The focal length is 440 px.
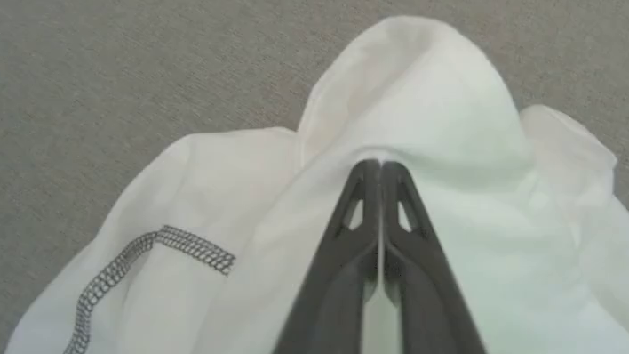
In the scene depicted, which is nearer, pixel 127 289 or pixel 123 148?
pixel 127 289

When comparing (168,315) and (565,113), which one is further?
(565,113)

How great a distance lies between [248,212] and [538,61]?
17.3 centimetres

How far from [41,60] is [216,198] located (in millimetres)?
174

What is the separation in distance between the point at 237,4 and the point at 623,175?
234 mm

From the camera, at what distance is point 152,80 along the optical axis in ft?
0.833

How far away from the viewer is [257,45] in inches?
9.95

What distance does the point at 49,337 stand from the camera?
185 millimetres

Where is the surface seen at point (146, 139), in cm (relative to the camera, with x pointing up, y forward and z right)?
(2.0, 23.7, -8.6)

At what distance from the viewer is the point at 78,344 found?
0.179 metres

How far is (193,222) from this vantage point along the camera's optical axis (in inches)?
7.17

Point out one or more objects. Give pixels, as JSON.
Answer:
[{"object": "garment", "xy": [452, 107]}]

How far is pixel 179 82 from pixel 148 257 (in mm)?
110

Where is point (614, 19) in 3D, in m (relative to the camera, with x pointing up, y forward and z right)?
(0.093, 0.233, 0.178)

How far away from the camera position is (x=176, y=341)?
0.164m

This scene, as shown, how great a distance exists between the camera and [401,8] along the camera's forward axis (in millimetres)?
251

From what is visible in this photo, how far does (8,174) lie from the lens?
246mm

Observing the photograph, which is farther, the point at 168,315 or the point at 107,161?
the point at 107,161
